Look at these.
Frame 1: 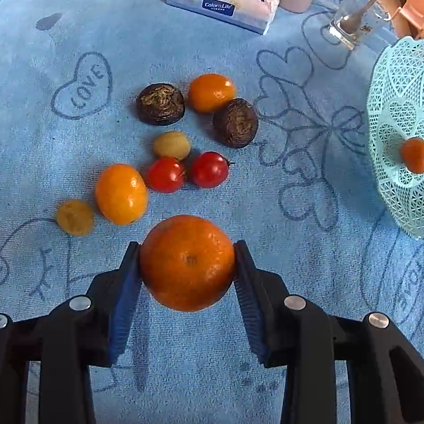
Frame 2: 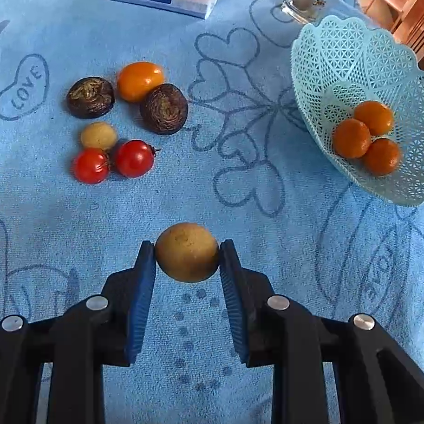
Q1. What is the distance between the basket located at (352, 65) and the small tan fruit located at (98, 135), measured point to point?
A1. 289 mm

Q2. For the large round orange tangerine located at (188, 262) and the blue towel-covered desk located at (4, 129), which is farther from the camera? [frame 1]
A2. the blue towel-covered desk

